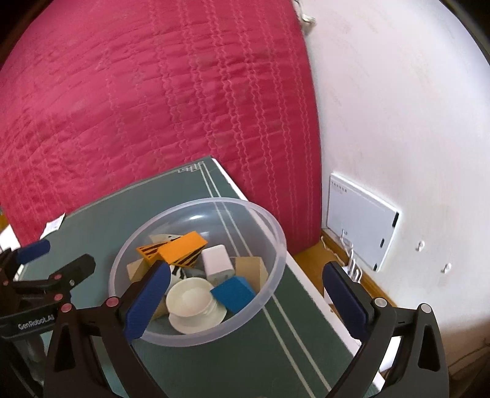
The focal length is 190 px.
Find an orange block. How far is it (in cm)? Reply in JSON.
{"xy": [184, 245], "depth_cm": 21.6}
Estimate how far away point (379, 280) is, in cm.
66.7
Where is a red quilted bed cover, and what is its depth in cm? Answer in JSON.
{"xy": [138, 92], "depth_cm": 46.8}
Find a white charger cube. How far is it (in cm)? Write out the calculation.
Location: (216, 260)
Edges: (204, 270), (230, 259)
Span in the image = √((230 - 204)² + (270 - 259)²) = 28 px
True span ≈ 3.1 cm
Depth = focal length · true span / span in the image = 190 · 3.1 / 28 = 21.0 cm
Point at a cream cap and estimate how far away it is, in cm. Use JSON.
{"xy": [194, 303], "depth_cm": 15.8}
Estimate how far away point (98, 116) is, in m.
0.45
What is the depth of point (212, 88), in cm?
55.2
